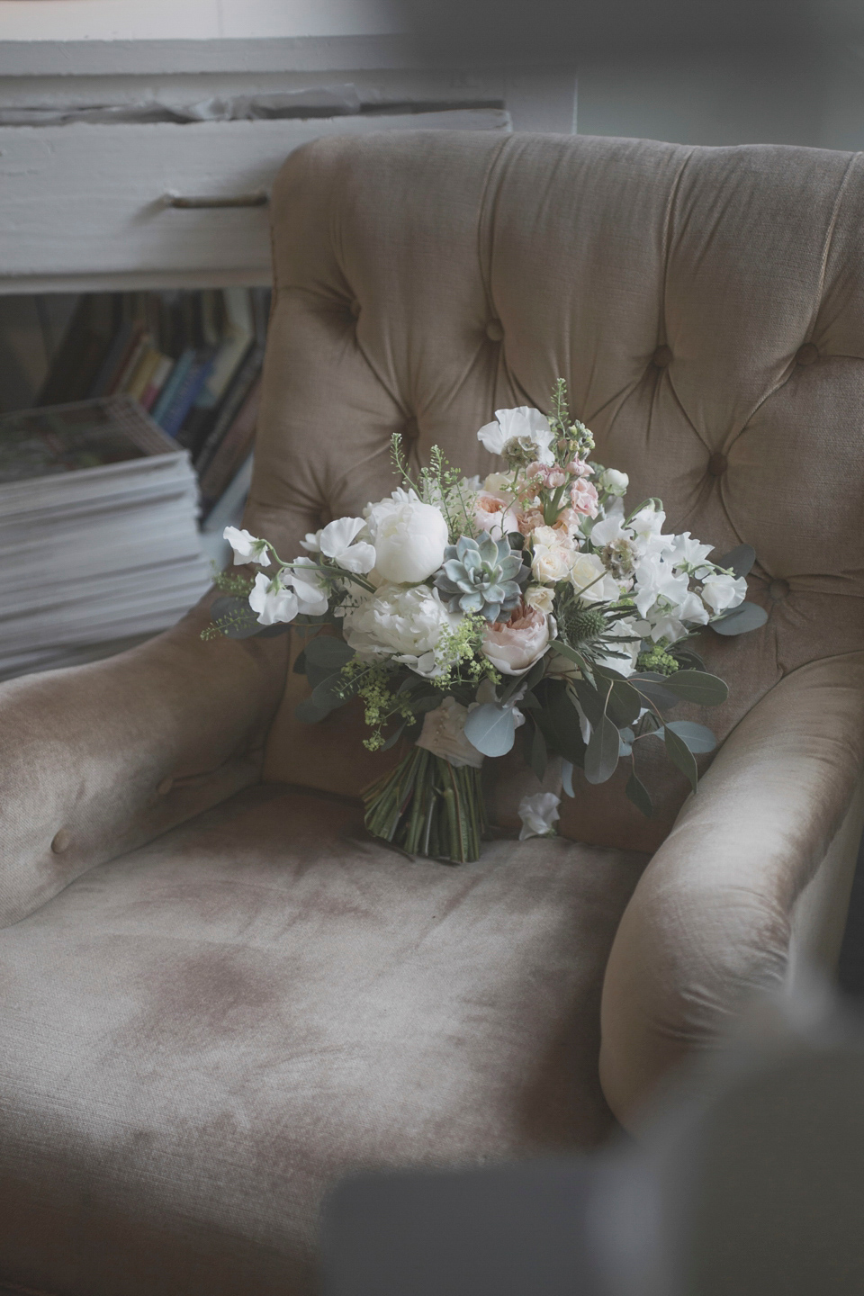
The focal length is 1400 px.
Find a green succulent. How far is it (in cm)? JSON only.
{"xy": [482, 577], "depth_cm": 103.8}
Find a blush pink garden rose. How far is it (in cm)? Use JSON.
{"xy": [518, 639], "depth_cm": 103.8}
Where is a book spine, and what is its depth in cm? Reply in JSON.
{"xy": [232, 448], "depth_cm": 167.9}
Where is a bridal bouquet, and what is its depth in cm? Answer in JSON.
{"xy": [500, 627], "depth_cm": 105.1}
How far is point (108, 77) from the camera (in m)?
1.402
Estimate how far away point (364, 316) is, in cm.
130.6
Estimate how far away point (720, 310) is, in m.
1.162
